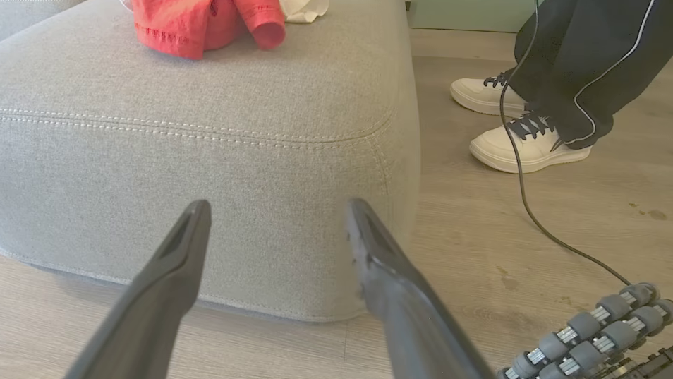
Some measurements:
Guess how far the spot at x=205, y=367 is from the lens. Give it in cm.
Maybe 45.5 cm.

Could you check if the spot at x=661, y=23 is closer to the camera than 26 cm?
no

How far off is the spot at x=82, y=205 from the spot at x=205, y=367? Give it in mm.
~272 mm

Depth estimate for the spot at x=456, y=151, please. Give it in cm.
Approximately 86.3 cm.

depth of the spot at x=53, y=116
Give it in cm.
Looks like 28.0 cm.

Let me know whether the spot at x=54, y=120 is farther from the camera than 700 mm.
no

